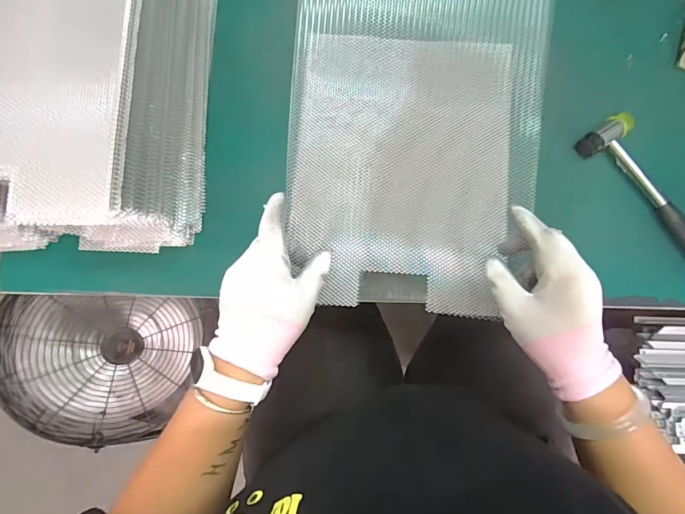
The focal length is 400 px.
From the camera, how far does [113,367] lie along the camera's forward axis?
901mm

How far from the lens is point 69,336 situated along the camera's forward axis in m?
0.860

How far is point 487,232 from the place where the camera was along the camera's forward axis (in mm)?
407

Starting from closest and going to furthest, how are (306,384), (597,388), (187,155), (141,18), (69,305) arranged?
(597,388), (141,18), (187,155), (306,384), (69,305)

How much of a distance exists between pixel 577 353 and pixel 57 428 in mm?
989

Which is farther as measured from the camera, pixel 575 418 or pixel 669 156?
pixel 669 156

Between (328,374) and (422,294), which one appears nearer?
(422,294)

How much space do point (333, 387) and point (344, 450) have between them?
0.913 feet

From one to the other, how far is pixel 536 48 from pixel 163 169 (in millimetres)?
388

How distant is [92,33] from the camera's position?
16.05 inches

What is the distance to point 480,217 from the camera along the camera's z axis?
409mm

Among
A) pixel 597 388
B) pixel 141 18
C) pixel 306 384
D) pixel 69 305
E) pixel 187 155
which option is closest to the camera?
pixel 597 388

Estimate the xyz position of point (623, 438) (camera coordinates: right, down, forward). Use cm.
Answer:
(23.6, 15.2, 32.1)

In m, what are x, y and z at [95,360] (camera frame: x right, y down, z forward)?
(-0.533, 0.224, 0.884)

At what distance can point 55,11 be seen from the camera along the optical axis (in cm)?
39.6

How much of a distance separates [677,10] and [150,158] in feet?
2.042

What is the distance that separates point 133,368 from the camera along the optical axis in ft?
2.999

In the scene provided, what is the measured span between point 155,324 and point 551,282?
0.874 metres

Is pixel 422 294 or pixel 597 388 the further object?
pixel 422 294

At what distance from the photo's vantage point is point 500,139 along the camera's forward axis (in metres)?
0.391

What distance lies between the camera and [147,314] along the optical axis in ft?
3.053

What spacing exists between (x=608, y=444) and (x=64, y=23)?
2.082 feet

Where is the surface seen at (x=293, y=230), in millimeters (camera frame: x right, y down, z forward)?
(-48, -26, 399)
